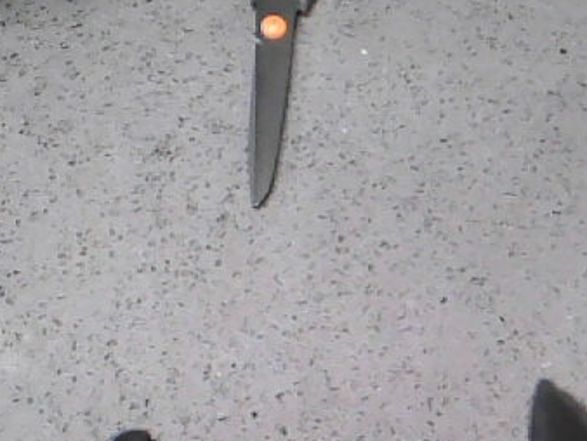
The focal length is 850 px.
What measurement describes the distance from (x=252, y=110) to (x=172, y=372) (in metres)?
0.107

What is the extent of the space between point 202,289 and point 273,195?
0.147ft

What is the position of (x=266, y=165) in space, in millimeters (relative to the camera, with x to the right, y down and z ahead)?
(-10, -20, 308)

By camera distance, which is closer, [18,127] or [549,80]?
[18,127]

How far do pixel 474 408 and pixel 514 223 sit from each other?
7.4 cm

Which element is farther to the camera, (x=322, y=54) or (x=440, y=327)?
(x=322, y=54)

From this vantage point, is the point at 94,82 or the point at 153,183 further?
the point at 94,82

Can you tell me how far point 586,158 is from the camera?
322 mm

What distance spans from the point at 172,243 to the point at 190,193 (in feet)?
0.070

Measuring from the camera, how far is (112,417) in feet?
0.847

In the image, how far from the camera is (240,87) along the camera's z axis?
13.05 inches

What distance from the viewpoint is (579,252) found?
0.298 m

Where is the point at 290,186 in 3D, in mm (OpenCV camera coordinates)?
(-1, -12, 308)

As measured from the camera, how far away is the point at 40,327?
0.273 meters

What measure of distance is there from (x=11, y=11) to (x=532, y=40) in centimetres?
20.9

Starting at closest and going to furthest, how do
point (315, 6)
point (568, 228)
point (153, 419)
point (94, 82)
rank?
point (153, 419), point (568, 228), point (94, 82), point (315, 6)

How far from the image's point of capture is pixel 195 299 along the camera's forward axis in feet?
0.922

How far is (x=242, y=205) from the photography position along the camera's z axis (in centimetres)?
30.2

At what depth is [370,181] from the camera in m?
0.310

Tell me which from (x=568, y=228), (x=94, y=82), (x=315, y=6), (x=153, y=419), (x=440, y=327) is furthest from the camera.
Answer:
(x=315, y=6)

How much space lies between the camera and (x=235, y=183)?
0.307 metres

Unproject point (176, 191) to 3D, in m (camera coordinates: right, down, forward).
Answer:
(-0.041, -0.010, 0.303)

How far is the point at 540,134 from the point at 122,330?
0.567ft
